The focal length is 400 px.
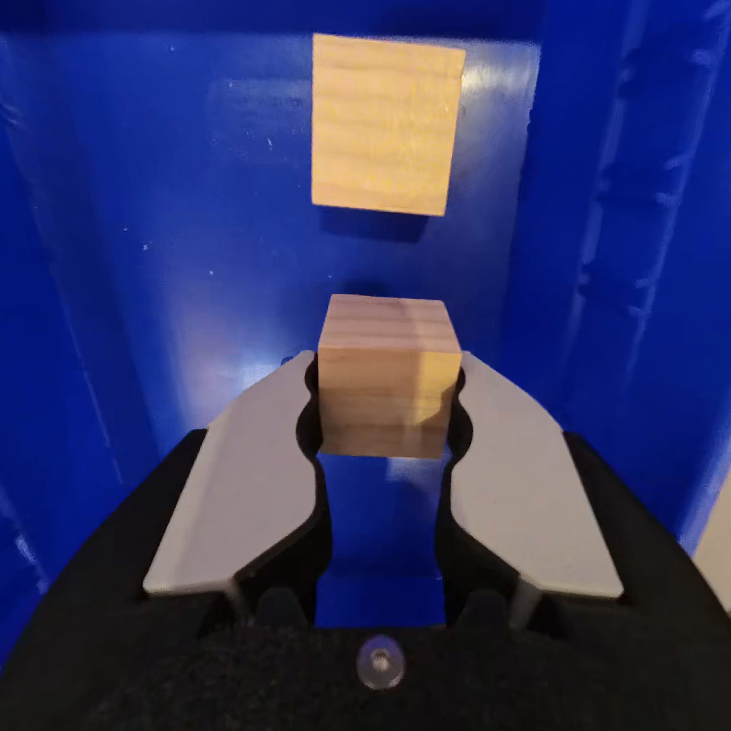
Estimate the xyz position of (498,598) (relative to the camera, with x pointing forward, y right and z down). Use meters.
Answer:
(0.056, 0.020, 0.035)

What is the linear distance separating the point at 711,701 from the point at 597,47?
137 mm

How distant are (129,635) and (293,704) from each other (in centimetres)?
2.7

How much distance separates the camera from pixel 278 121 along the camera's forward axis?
0.146 metres

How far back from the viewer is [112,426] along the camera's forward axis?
0.194 m

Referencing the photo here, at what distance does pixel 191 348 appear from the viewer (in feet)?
0.587

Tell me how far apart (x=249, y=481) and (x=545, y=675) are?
58 millimetres

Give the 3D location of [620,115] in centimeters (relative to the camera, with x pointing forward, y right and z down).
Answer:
(9.6, 6.2, -6.0)

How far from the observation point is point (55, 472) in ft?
0.554

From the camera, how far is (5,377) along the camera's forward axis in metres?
0.150

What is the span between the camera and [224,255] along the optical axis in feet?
0.536

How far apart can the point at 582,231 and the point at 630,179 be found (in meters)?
0.020

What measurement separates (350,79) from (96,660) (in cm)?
12.9

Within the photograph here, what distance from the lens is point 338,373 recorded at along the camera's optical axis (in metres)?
0.111

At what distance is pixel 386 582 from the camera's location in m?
0.221

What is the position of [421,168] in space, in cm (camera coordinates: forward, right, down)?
(11.3, 1.6, -5.4)

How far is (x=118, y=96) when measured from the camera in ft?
0.482
